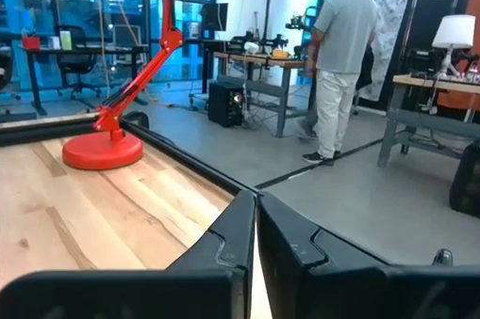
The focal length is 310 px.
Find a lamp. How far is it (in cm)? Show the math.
Pixel: (454, 38)
Edges: (450, 69), (455, 15)
Apparent span = sqrt((455 - 450)^2 + (69 - 15)^2) = 54 px
Real span ≈ 32.9 cm
Distance = focal length * real span / apparent span = 310 * 32.9 / 54 = 188.9 cm
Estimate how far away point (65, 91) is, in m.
3.806
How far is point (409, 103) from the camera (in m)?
2.363
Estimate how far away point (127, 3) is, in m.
3.594
